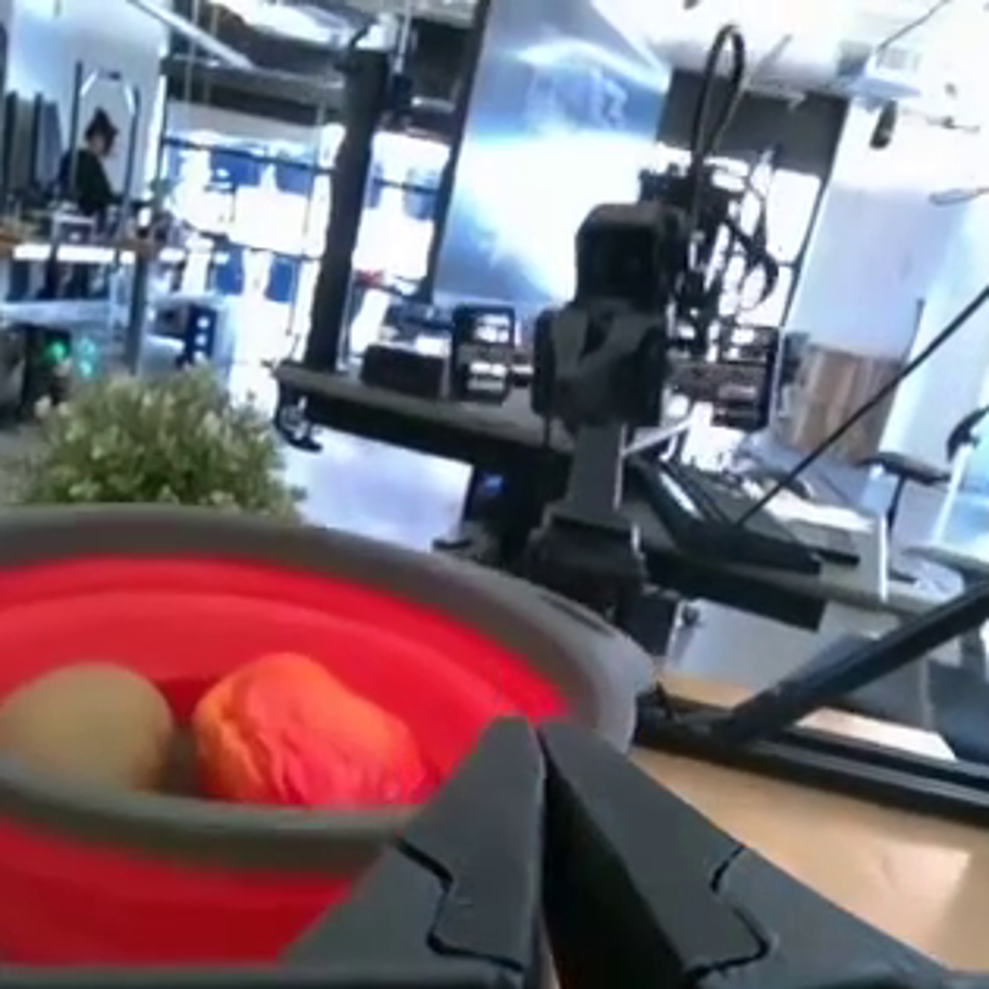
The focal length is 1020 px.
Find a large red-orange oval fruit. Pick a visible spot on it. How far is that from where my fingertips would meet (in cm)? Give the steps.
Where the fingertips would meet: at (529, 754), depth ≈ 11.0 cm
Large red-orange oval fruit: at (306, 748), depth ≈ 26.2 cm
Ahead = object depth - fingertip depth = 26.2 - 11.0 = 15.2 cm
Right of the fingertips ≈ -4.3 cm
Down from the fingertips ≈ 2.5 cm
Total distance = sqrt(ahead^2 + right^2 + down^2) = sqrt(15.2^2 + (-4.3)^2 + 2.5^2) = 16.0 cm
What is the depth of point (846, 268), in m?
4.655
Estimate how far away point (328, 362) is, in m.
1.371
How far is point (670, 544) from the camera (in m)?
1.149
